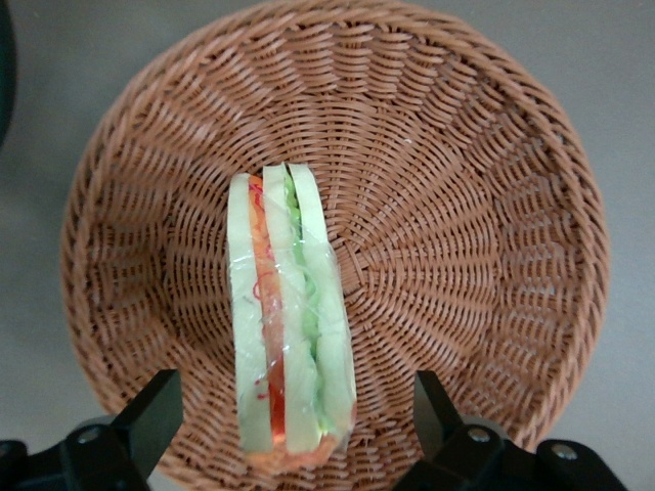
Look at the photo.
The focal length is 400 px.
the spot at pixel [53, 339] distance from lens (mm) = 268
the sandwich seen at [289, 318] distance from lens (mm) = 169
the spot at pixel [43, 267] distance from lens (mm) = 262
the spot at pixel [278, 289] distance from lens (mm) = 179
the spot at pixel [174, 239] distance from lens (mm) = 250
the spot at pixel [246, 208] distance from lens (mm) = 209
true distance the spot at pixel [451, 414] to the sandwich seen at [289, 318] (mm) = 78
